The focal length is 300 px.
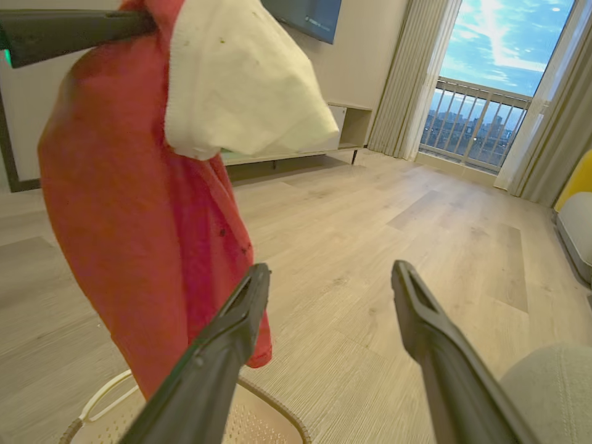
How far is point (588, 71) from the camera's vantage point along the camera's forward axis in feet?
8.331

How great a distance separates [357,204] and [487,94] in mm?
2608

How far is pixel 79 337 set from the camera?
718mm

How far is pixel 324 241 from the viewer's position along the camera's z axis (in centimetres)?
133.1

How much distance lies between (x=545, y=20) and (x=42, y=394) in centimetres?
439.3

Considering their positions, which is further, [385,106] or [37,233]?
[385,106]

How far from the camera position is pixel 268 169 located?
2.145 metres

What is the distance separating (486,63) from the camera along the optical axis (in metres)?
3.155

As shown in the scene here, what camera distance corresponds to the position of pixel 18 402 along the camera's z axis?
572mm

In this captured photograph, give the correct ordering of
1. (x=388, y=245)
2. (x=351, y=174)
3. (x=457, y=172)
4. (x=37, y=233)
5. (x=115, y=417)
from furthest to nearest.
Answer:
(x=457, y=172), (x=351, y=174), (x=388, y=245), (x=37, y=233), (x=115, y=417)

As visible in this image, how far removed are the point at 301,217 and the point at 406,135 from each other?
2.601 metres

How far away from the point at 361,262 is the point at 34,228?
3.752 ft

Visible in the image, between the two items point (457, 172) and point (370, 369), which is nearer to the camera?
point (370, 369)

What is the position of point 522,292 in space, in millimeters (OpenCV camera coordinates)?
(963, 303, 1208)

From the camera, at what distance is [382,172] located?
2764 millimetres

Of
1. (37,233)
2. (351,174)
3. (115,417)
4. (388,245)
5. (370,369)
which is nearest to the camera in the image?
(115,417)

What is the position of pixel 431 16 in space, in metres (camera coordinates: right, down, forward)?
(1.448, -2.208, 3.116)

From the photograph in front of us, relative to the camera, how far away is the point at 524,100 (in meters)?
3.046

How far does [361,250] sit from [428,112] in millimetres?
2906

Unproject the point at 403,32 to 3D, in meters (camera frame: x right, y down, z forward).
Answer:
(1.201, -2.119, 3.292)

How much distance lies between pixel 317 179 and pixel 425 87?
2190 millimetres

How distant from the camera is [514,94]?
308.1 centimetres

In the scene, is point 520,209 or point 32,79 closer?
point 32,79
